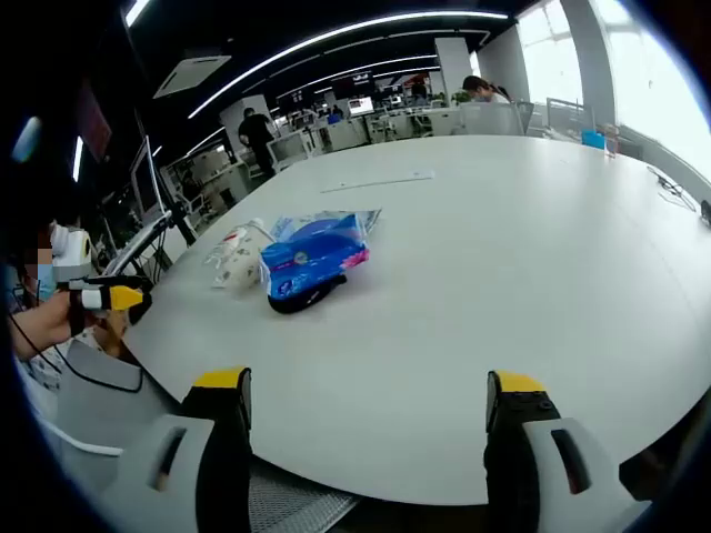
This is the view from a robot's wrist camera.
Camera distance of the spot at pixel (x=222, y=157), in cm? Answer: 440.7 centimetres from the camera.
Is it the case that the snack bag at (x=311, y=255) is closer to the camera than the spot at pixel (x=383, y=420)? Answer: no
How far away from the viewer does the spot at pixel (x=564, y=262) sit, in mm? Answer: The spot at pixel (x=564, y=262) sits about 220 millimetres away.
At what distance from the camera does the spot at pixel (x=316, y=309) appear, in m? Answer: 0.272 metres, roughly.
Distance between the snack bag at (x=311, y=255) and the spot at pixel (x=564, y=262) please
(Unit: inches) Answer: approx 13.0 inches
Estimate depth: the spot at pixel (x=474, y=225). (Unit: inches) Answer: It's roughly 12.7 inches from the lens.
